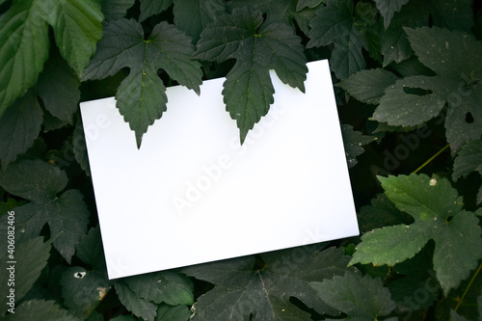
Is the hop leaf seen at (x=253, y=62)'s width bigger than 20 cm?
no
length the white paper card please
I'd say 20.9 cm.
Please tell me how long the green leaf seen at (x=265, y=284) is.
It's 13.0 cm long.
